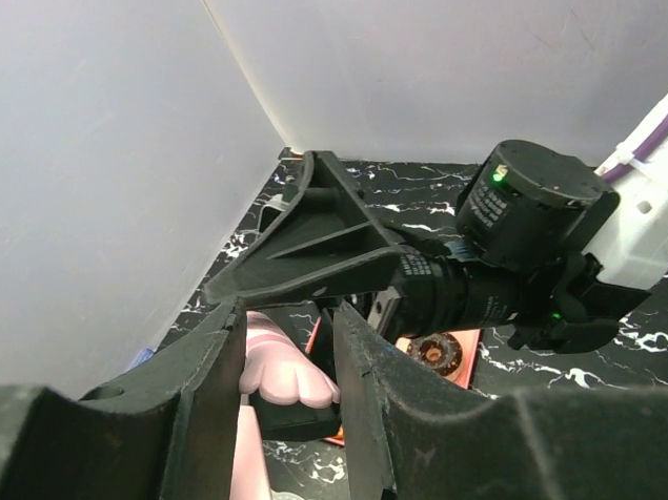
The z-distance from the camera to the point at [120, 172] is 27.2 in.
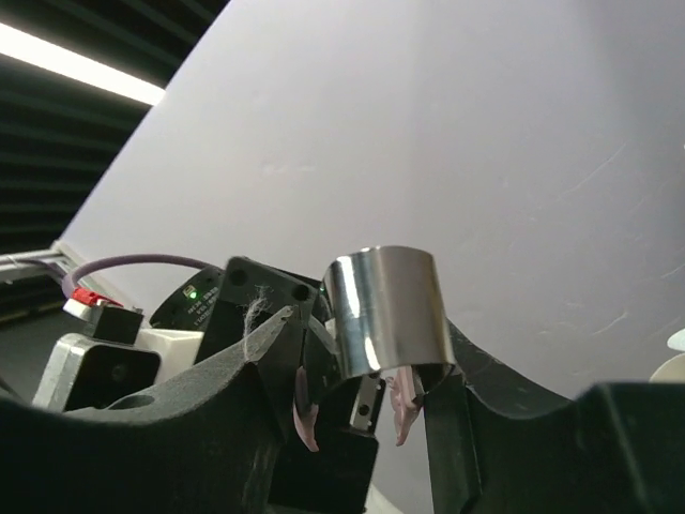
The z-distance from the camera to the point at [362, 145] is 29.5 in.
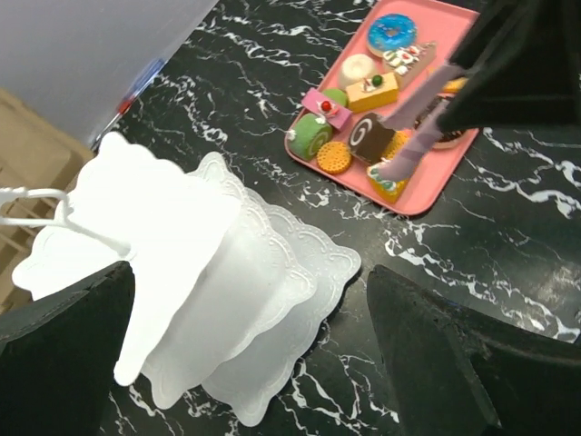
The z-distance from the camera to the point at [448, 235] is 19.6 in.
